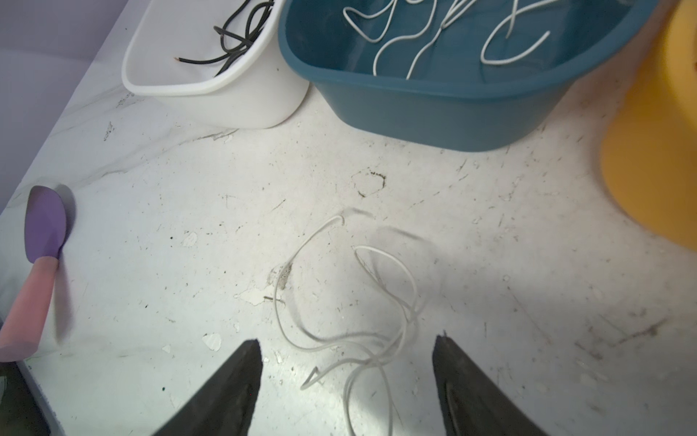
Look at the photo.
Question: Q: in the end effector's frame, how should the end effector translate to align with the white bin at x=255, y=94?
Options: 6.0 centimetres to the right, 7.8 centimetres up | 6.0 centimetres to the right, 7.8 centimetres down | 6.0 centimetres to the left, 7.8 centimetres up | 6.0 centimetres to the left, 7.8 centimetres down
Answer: 6.0 centimetres to the left, 7.8 centimetres up

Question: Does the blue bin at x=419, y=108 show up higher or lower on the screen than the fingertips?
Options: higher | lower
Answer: higher

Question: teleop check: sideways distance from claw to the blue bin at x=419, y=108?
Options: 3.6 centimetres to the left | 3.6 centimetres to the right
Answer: 3.6 centimetres to the right

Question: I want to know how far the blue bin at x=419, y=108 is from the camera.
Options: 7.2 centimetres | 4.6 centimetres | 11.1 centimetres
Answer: 11.1 centimetres

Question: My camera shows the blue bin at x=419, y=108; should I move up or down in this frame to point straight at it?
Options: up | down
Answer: up

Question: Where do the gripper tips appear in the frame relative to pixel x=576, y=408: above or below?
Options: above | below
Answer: above

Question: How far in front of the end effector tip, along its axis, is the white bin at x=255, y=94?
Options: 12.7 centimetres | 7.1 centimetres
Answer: 12.7 centimetres

